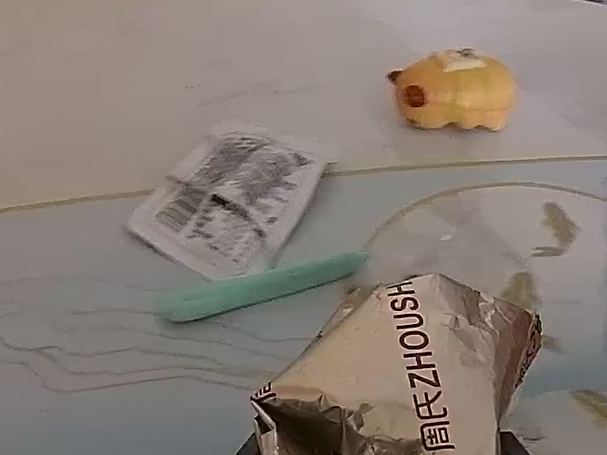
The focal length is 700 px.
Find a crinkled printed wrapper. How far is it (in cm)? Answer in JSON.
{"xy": [377, 431], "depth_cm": 12.7}
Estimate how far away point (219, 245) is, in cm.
29.6
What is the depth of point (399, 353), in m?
0.138
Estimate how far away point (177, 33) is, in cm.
45.3
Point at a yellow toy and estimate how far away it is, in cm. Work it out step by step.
Pixel: (464, 89)
Edges: (451, 124), (452, 50)
Span in the image = sqrt((452 - 451)^2 + (124 - 50)^2) = 74 px
Real span ≈ 4.3 cm
Distance from the camera = focal length * real span / span in the image = 700 * 4.3 / 74 = 40.7 cm
